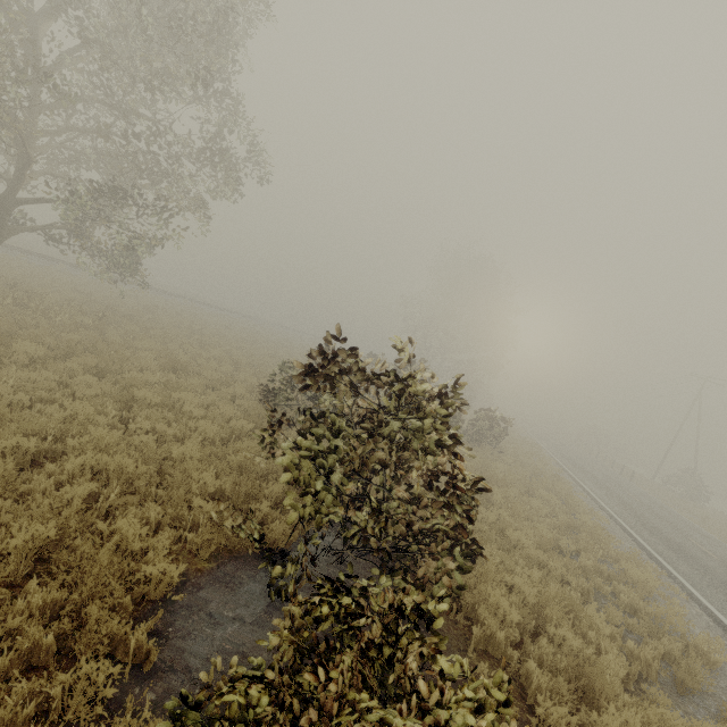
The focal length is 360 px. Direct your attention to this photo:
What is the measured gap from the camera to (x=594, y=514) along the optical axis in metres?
15.1

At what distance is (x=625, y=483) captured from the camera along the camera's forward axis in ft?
91.1

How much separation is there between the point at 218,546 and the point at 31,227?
16.5 meters

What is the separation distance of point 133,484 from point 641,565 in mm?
13056

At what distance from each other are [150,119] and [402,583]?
672 inches

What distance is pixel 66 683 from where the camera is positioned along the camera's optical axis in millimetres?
2924

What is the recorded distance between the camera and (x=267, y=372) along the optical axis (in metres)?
18.4

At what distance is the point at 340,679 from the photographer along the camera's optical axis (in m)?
2.06

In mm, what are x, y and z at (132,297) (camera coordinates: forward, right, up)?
(26344, -16753, 4816)

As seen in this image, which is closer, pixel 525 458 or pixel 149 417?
pixel 149 417

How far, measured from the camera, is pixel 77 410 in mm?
6871

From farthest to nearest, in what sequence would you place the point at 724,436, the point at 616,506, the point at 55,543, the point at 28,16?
the point at 724,436
the point at 616,506
the point at 28,16
the point at 55,543

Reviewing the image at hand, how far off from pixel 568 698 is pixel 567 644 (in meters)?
1.24

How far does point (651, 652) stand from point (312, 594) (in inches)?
273

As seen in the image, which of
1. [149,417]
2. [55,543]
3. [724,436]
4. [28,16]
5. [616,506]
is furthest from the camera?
[724,436]

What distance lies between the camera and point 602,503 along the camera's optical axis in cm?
1759

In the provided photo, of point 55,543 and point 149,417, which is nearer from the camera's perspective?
point 55,543

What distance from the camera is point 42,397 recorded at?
25.1ft

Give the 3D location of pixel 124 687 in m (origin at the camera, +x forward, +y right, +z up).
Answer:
(3.34, -2.20, -2.98)

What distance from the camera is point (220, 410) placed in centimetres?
985

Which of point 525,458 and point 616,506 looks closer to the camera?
point 616,506
